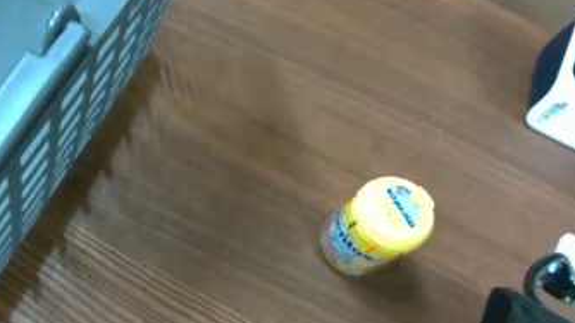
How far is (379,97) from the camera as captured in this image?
0.599 meters

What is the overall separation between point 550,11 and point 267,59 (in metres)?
0.390

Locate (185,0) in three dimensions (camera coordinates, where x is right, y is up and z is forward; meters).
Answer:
(-0.109, 0.170, 0.573)

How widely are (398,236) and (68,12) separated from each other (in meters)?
0.300

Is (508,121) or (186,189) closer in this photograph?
(186,189)

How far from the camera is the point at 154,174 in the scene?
18.72 inches

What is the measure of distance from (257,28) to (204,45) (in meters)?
0.066

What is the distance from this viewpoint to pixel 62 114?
278mm

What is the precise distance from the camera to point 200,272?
0.453m

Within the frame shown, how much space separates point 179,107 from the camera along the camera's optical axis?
514 mm

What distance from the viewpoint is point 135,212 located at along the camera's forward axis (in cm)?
45.5

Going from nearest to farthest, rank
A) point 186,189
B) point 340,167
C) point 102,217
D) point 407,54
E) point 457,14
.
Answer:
point 102,217, point 186,189, point 340,167, point 407,54, point 457,14

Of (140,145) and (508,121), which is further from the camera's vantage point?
(508,121)

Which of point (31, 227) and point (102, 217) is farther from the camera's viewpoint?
point (102, 217)

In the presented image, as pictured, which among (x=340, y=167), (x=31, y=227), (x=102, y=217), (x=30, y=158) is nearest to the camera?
(x=30, y=158)

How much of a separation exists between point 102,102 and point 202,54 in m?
0.191

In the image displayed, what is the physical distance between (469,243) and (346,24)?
26.2 cm

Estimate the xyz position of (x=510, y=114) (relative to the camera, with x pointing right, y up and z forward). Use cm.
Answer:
(23.9, 5.3, 64.8)

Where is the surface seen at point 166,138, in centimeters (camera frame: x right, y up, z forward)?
(-11.0, 2.1, 49.4)

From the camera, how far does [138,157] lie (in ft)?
1.567

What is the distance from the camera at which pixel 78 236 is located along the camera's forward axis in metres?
0.431

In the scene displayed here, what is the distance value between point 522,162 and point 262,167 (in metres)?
0.285

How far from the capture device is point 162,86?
1.697ft
